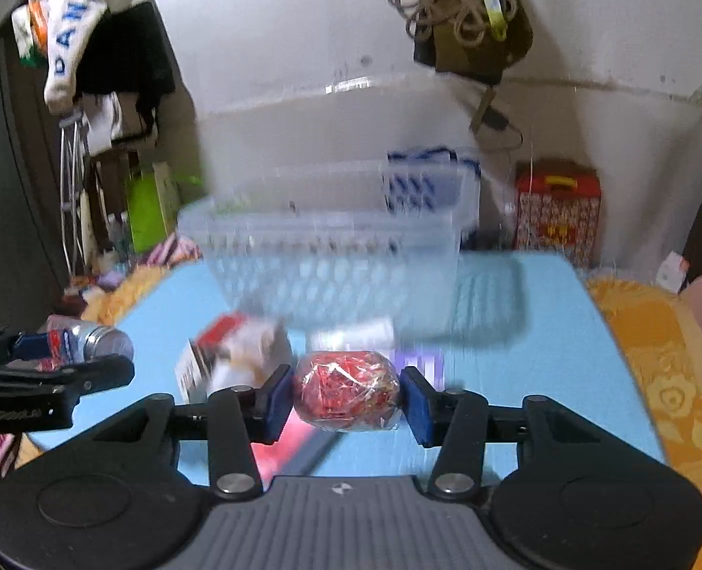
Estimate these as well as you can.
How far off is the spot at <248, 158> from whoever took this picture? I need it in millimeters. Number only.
1152

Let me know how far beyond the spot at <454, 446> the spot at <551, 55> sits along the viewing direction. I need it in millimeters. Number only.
692

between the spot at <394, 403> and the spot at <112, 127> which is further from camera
spot at <112, 127>

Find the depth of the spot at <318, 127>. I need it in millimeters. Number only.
1047

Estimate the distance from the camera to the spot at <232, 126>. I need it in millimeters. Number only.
1104

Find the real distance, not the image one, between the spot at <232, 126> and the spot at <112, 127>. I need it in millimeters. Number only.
484

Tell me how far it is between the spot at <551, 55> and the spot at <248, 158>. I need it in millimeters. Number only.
991

